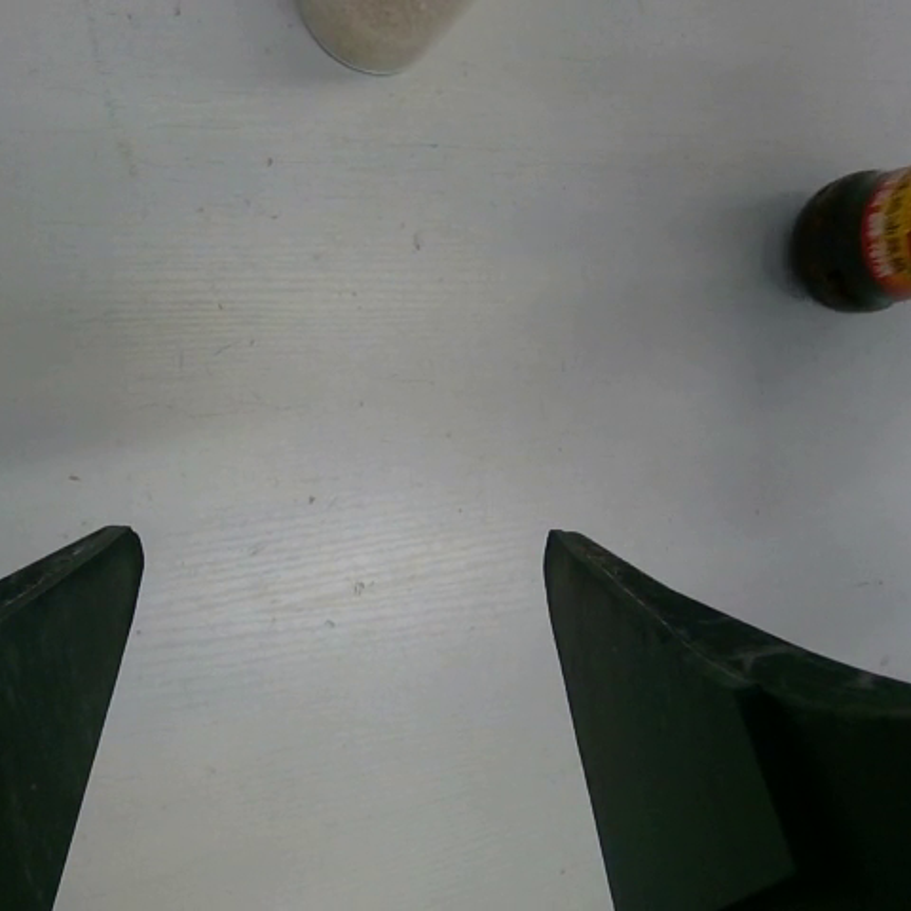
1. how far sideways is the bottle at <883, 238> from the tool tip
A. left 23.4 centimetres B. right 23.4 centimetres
B. right 23.4 centimetres
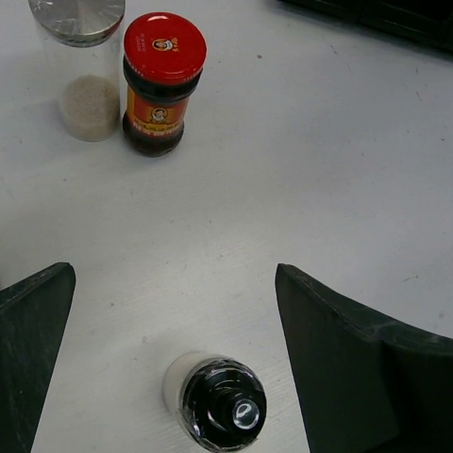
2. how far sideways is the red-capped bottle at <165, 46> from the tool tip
Left 1.3 centimetres.
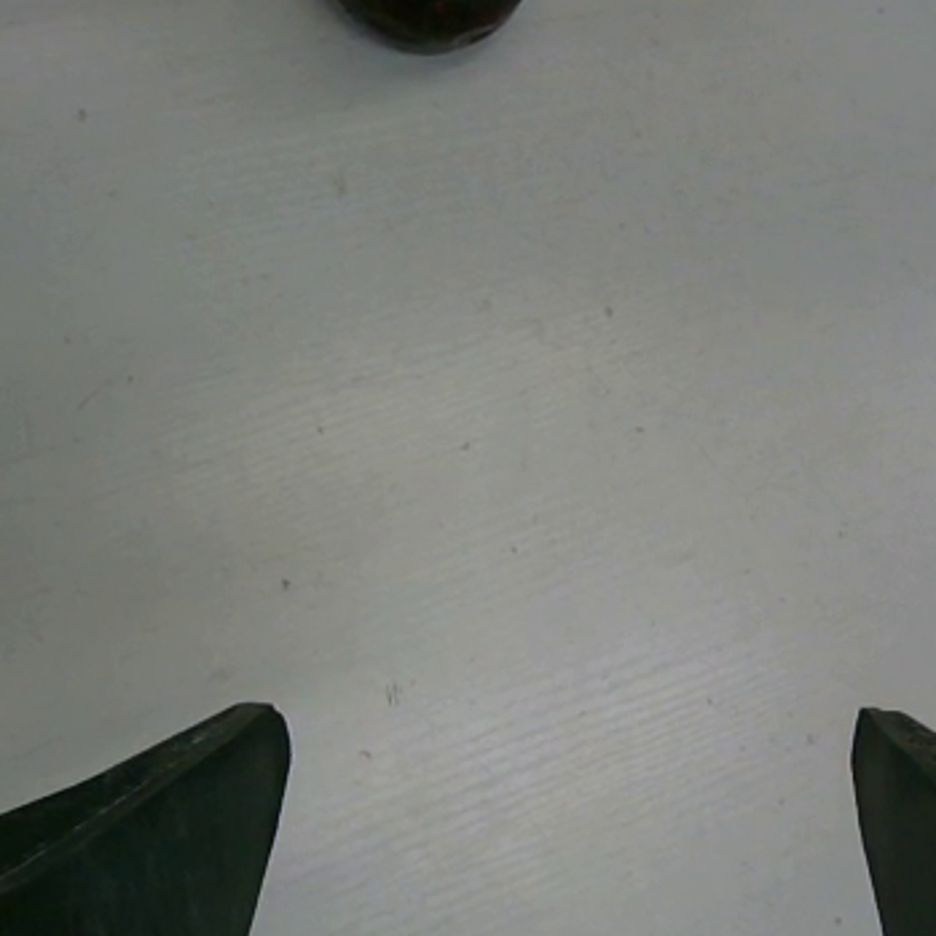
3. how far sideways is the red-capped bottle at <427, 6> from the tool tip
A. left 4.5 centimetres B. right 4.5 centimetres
A. left 4.5 centimetres
